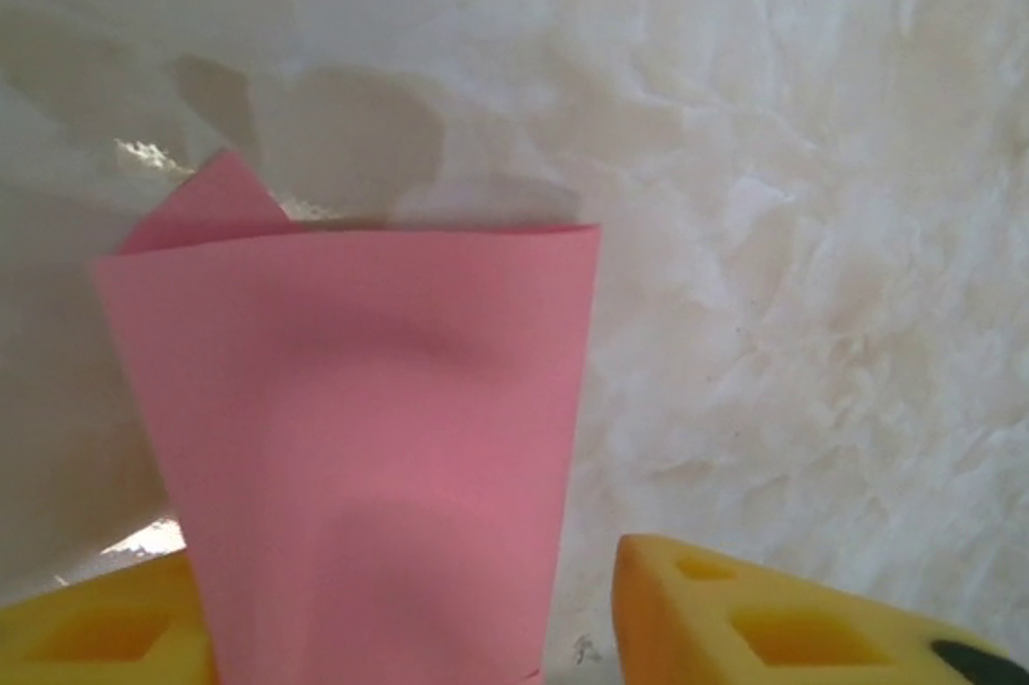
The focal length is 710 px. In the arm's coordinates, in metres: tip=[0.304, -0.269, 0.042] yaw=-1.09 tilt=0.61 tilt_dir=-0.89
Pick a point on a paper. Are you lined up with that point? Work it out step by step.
Paper: pixel (369, 445)
Going straight down, the gripper lands at: (420, 533)
Offset right in the picture: about -0.006 m
Offset up in the picture: about 0.016 m
Picture right, in the arm's axes = (cos(yaw), sin(yaw)) = (cos(-1.09), sin(-1.09)) = (0.462, -0.887)
Picture up, in the arm's axes = (-sin(yaw), cos(yaw)) = (0.887, 0.462)
Move = offset right * picture right + offset up * picture up = -0.006 * (0.462, -0.887) + 0.016 * (0.887, 0.462) = (0.011, 0.013) m
New position = tip + move = (0.304, -0.269) + (0.011, 0.013) = (0.315, -0.256) m
Length of the move = sqrt(0.011^2 + 0.013^2) = 0.017 m
Lined up (within 0.02 m)? 0.017 < 0.02, so yes
